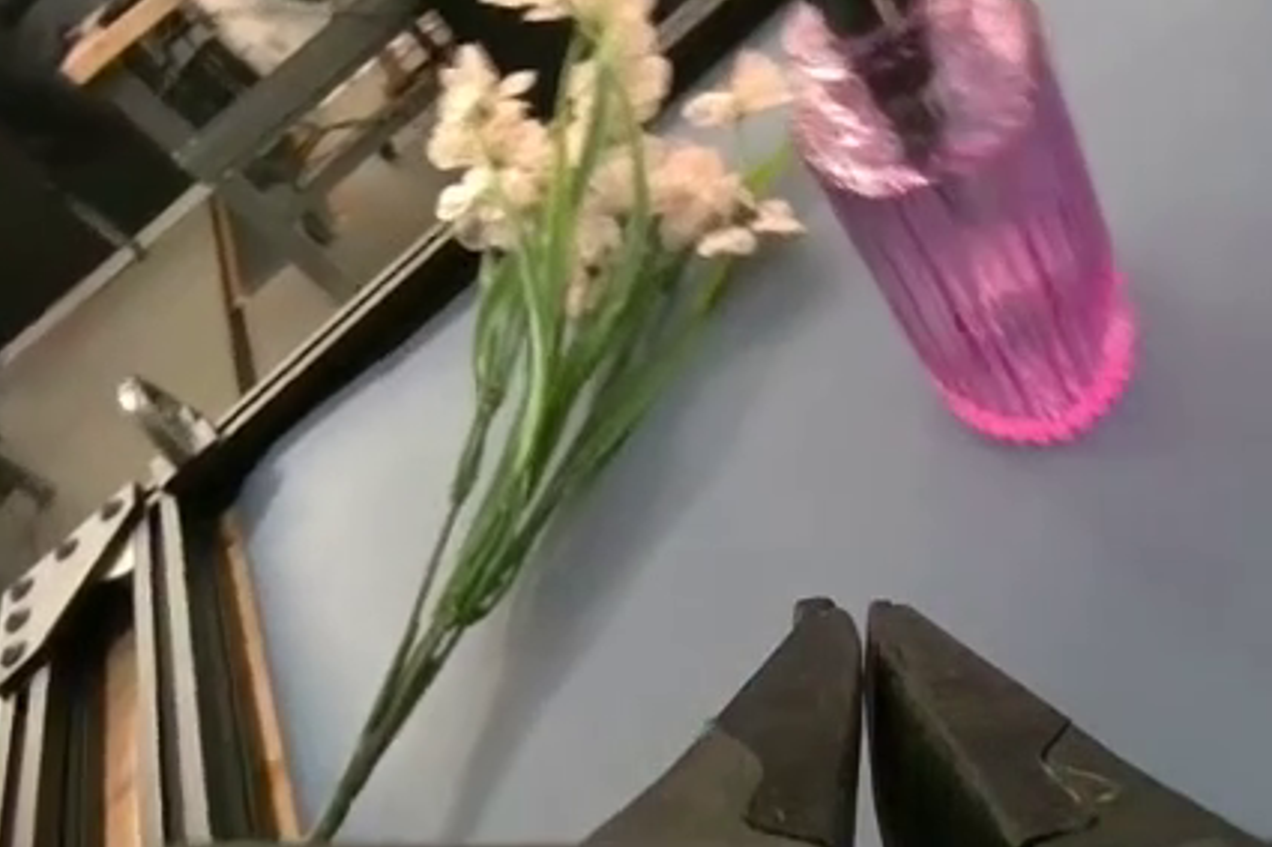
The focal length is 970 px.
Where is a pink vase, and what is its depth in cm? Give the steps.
Pixel: (938, 148)
Endpoints: (867, 262), (1075, 142)
Apparent size = √((1075 - 867)² + (262 - 142)²) = 240 px
True size ≈ 3.9 cm
Depth = focal length · true size / apparent size = 970 · 3.9 / 240 = 15.8 cm
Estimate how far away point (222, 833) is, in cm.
21.6
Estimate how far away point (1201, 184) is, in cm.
21.0
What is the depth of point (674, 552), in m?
0.223
